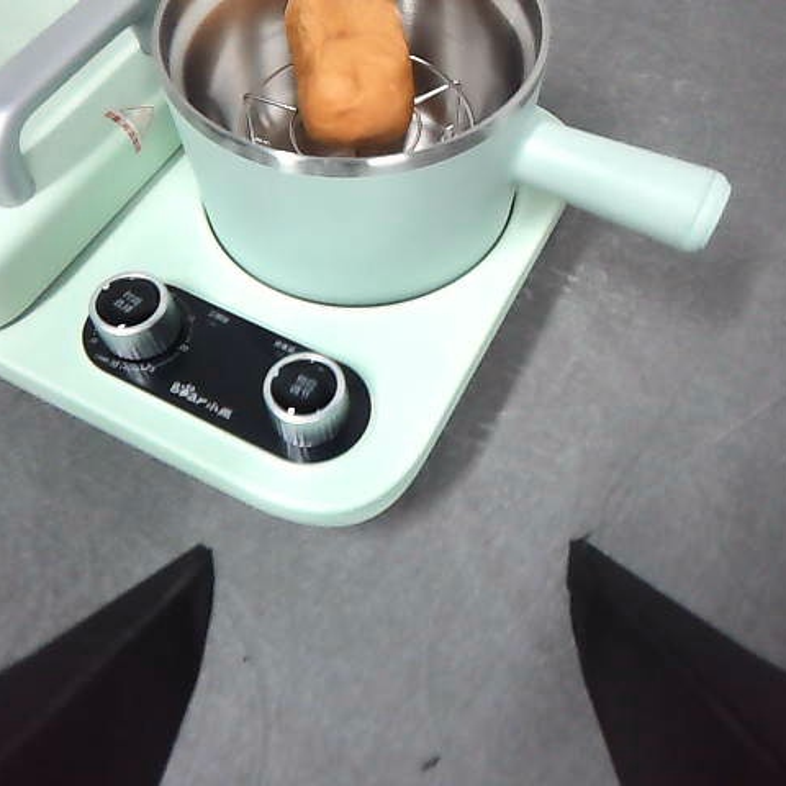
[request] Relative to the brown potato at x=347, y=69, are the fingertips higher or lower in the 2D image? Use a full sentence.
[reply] The fingertips are lower in the 2D image.
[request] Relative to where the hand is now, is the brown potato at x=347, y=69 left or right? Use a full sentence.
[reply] To line up with the brown potato at x=347, y=69, the gripper must shift left.
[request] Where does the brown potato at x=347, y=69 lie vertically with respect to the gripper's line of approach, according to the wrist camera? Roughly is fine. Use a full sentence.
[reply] The end-effector-frame vertical offset from the gripper line to the brown potato at x=347, y=69 comes out to 8 cm up.
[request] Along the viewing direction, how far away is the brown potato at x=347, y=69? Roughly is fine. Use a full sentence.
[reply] The estimated depth of the brown potato at x=347, y=69 from the camera is 30 cm.
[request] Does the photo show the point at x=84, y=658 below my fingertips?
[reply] Yes.
